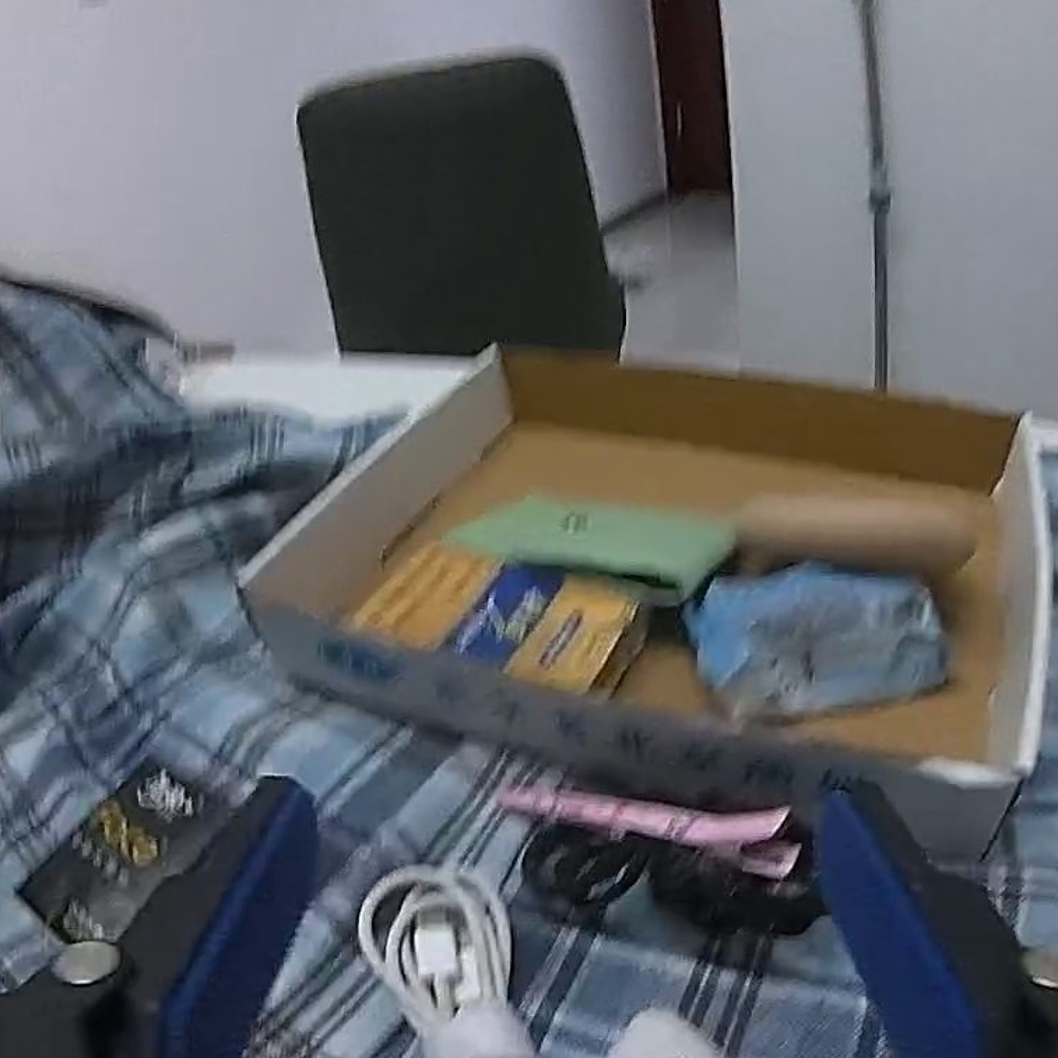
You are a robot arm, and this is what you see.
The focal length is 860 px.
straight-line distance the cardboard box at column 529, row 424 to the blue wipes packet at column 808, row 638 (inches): 8.1
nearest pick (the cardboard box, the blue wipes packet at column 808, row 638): blue wipes packet
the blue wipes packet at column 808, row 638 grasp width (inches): 1.8
